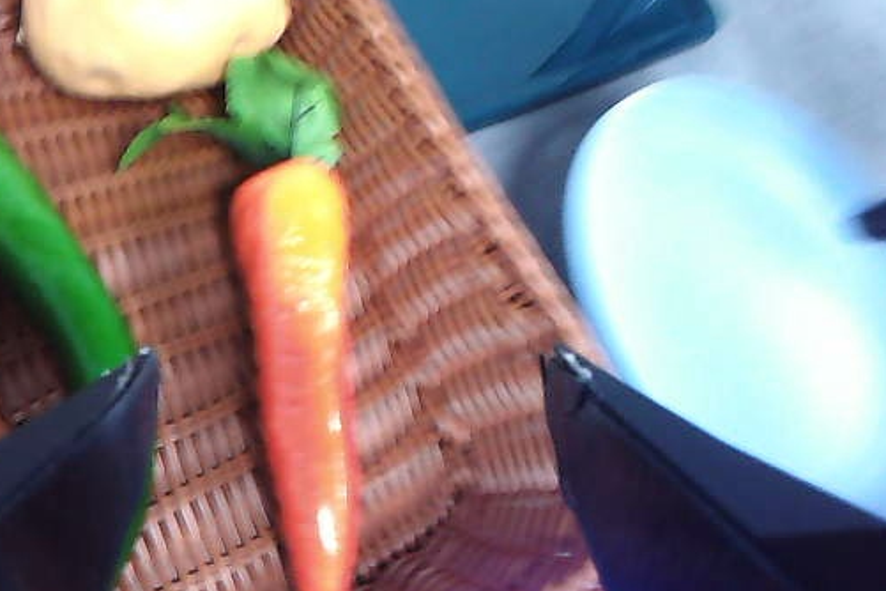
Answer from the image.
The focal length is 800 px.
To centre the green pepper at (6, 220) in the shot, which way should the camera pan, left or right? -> left
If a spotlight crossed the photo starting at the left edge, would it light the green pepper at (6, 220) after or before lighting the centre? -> before
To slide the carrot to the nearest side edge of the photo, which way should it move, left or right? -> left
